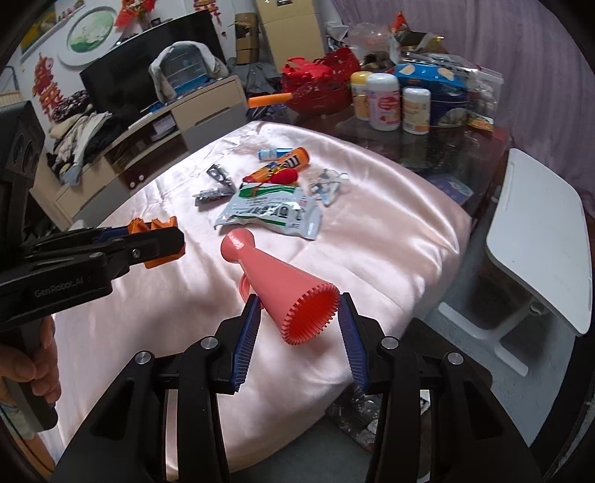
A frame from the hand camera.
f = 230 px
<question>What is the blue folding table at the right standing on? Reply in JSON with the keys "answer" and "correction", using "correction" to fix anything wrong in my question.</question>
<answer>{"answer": "the floor", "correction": "The table at the right is white, not blue."}</answer>
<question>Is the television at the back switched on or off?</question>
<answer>It looks switched off</answer>
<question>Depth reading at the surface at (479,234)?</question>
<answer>approximately 59.6 cm</answer>
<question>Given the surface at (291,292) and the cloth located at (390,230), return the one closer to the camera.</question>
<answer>the surface at (291,292)</answer>
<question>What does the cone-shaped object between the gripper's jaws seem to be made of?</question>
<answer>Plastic or silicone</answer>
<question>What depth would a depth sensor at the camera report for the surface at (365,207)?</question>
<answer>approximately 24.0 cm</answer>
